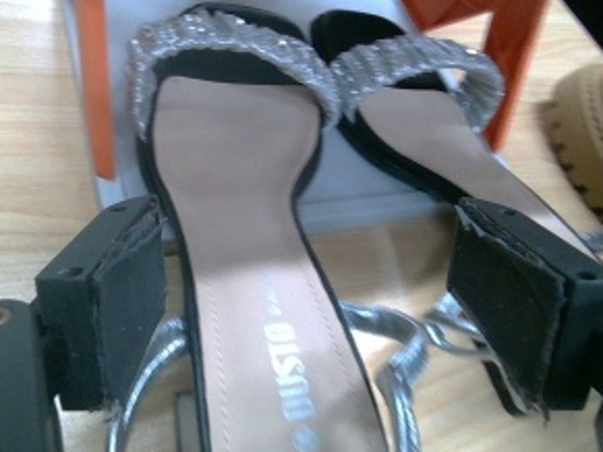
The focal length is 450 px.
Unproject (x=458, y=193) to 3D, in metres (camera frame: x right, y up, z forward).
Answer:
(0.077, 0.016, 0.226)

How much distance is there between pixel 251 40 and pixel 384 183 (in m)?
0.10

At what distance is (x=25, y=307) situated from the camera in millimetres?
69

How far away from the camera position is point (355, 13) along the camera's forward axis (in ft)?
0.88

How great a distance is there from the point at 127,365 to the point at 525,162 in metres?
0.31

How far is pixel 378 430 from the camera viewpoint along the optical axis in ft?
0.41

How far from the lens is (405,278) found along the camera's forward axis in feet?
0.74

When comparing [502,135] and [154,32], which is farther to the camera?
[502,135]

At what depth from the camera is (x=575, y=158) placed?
0.33 meters

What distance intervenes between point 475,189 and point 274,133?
0.10m

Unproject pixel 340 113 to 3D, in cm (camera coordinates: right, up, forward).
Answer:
(2.0, 5.9, 23.6)

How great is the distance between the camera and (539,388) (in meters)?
0.08

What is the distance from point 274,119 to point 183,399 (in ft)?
0.42

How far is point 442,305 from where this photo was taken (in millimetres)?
193

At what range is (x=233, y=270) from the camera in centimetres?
14.3

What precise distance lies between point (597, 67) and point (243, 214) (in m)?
0.31

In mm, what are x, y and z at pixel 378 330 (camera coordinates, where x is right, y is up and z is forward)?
(25, -35, 150)

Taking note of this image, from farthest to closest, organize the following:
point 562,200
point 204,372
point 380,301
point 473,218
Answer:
point 562,200
point 380,301
point 204,372
point 473,218

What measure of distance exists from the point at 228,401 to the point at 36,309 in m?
0.06

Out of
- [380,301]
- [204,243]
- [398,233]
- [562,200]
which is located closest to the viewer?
[204,243]

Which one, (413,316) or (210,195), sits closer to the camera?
(210,195)

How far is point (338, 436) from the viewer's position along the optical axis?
0.12m

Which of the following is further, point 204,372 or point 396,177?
point 396,177
